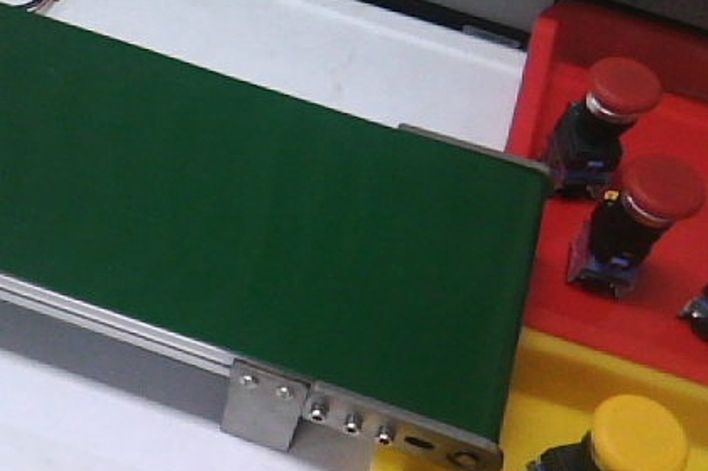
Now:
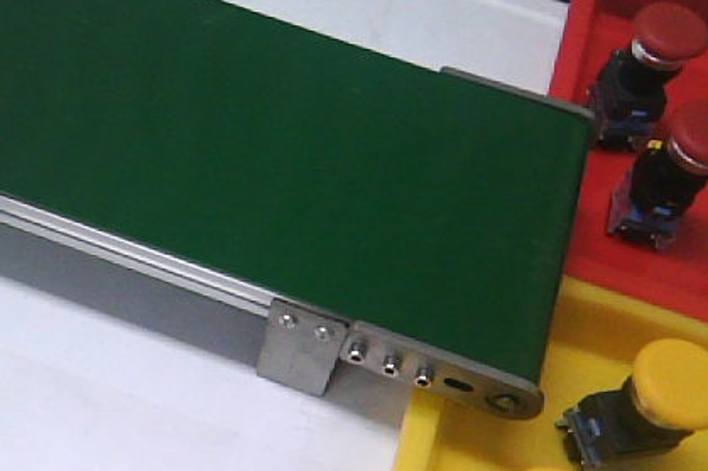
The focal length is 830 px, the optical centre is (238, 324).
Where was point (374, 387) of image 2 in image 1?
[338, 443]
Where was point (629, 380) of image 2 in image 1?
[588, 435]
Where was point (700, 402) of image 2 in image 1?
[656, 458]
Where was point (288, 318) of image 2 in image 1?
[249, 378]
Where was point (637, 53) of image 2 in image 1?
[592, 106]
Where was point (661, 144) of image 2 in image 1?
[617, 195]
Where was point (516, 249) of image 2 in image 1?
[474, 305]
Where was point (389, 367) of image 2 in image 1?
[350, 426]
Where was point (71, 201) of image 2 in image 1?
[31, 264]
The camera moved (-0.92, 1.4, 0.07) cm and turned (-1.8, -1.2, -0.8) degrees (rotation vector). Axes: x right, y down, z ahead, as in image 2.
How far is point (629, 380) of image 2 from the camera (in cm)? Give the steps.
In image 1: (588, 435)
Lens distortion: small
With the camera's turn undone = (588, 435) rotated by (1.8, 1.2, 0.8) degrees = (606, 414)
Parallax in y = 414 - 380 = 34 px
Pixels from centre = 414 - 324 = 90 px
Depth = (focal length × move down - pixels from centre × move ahead) / parallax = (830 × 1.4 - 90 × 0.07) / 34 = (1162 - 6.3) / 34 = 1155.7 / 34 = 34.0 cm
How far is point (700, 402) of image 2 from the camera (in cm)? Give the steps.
In image 1: (656, 458)
Lens distortion: small
With the camera's turn undone = (656, 458) rotated by (1.8, 1.2, 0.8) degrees = (674, 439)
Parallax in y = 439 - 402 = 37 px
Pixels from centre = 439 - 324 = 115 px
Depth = (focal length × move down - pixels from centre × move ahead) / parallax = (830 × 1.4 - 115 × 0.07) / 37 = (1162 - 8.05) / 37 = 1153.95 / 37 = 31.2 cm
